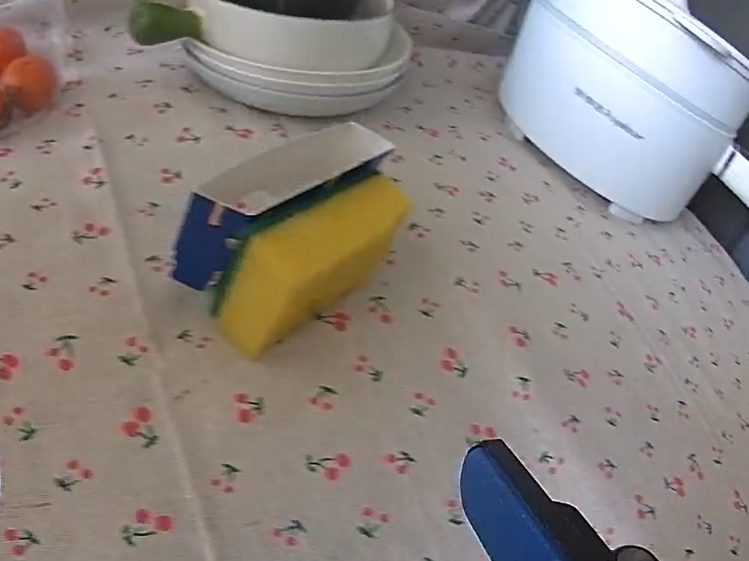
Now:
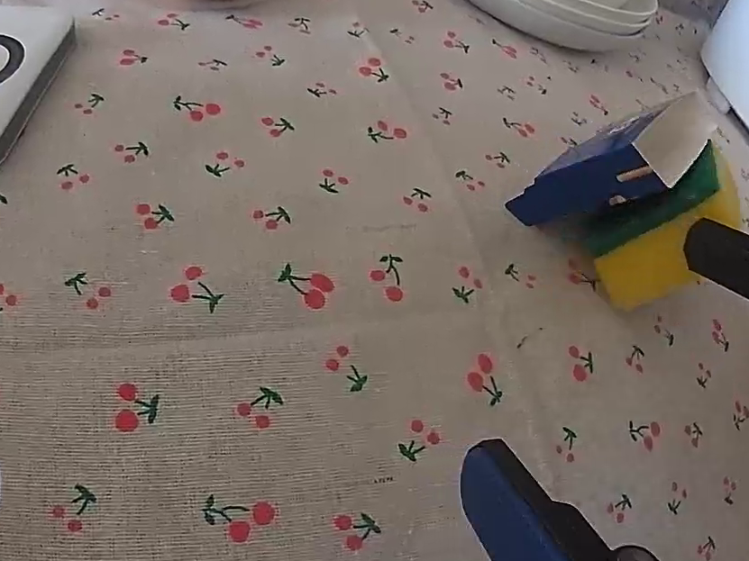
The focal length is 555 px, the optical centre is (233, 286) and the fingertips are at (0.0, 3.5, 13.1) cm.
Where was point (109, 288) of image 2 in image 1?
out of view
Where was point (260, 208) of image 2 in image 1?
out of view
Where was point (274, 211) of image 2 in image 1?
out of view
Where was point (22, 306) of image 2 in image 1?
out of view
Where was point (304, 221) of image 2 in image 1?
[5, 315]
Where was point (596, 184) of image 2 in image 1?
[206, 234]
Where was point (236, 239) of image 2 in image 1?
out of view
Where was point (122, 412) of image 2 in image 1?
out of view
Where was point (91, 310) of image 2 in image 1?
out of view
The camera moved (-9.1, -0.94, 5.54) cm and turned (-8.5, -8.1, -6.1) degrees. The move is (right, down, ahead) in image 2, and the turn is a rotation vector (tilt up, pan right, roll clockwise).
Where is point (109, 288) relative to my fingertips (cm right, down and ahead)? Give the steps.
Same point in image 1: out of view, so can't triangulate
Depth by eye ≈ 16.6 cm
Right of the camera = (x − centre x) × depth / focal length = (109 − 233) × 16.6 / 555 = -3.7 cm
Down from the camera = (y − centre y) × depth / focal length = (288 − 286) × 16.6 / 555 = 0.1 cm
Offset = (right, down, depth) − fingertips = (-3.7, 0.1, 16.6) − (0.0, 3.5, 13.1) = (-3.7, -3.4, 3.5) cm
Would the fingertips close on that exact spot? no
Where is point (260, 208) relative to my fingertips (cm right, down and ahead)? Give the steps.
Same point in image 1: out of view, so can't triangulate
Depth by eye ≈ 18.8 cm
Right of the camera = (x − centre x) × depth / focal length = (260 − 233) × 18.8 / 555 = 0.9 cm
Down from the camera = (y − centre y) × depth / focal length = (208 − 286) × 18.8 / 555 = -2.6 cm
Offset = (right, down, depth) − fingertips = (0.9, -2.6, 18.8) − (0.0, 3.5, 13.1) = (0.9, -6.1, 5.7) cm
Would the fingertips close on that exact spot? no
